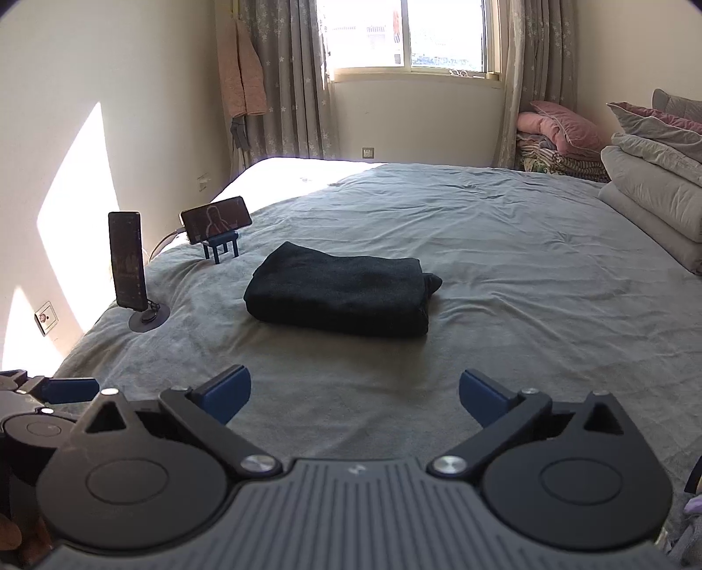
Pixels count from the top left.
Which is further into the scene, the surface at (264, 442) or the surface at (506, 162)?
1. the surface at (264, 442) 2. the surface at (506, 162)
2

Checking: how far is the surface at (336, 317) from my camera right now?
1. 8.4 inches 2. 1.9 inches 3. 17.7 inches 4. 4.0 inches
3

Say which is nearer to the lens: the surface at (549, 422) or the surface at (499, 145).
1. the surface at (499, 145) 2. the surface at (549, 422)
2

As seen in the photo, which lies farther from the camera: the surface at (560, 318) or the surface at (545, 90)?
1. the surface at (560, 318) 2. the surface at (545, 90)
2

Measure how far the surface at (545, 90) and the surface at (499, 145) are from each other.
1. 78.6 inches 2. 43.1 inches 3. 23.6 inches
3

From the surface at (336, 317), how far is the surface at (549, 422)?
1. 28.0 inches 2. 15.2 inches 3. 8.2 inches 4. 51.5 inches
2

